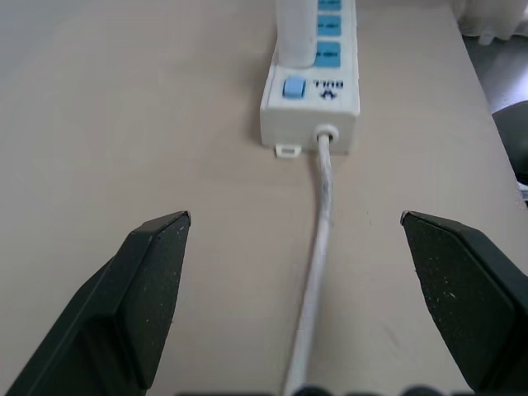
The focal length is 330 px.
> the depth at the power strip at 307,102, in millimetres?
186
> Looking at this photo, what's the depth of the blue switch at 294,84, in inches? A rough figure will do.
8
